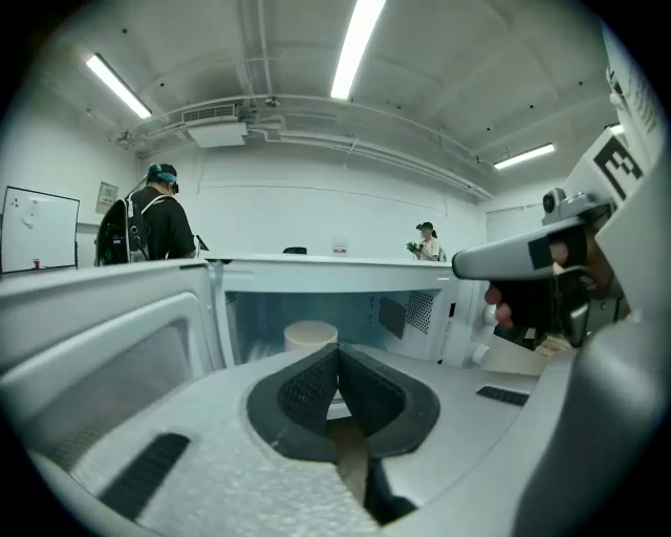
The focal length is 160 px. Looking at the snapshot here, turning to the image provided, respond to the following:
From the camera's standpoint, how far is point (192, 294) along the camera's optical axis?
10.3cm

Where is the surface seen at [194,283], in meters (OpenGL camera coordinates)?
(-0.119, -0.015, -0.107)

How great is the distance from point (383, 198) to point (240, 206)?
2.467m

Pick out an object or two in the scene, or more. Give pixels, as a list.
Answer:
- cup [310,336]

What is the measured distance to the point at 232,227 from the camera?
2229 millimetres

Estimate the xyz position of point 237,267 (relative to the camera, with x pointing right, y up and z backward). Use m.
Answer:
(-0.102, -0.002, -0.148)

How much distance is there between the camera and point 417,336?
0.798 feet

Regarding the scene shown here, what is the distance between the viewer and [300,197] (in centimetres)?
242.3

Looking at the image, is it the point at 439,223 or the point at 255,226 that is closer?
the point at 255,226

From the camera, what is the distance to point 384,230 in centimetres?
274.9

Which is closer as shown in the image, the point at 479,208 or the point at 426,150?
the point at 426,150

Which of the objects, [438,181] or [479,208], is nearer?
[438,181]

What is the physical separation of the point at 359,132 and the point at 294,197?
5.389ft

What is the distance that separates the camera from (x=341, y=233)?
2591 millimetres

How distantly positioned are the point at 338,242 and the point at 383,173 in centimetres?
162.5

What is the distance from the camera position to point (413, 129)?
2.158 m

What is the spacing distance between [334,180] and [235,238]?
1905 millimetres

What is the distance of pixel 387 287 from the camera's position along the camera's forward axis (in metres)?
0.188
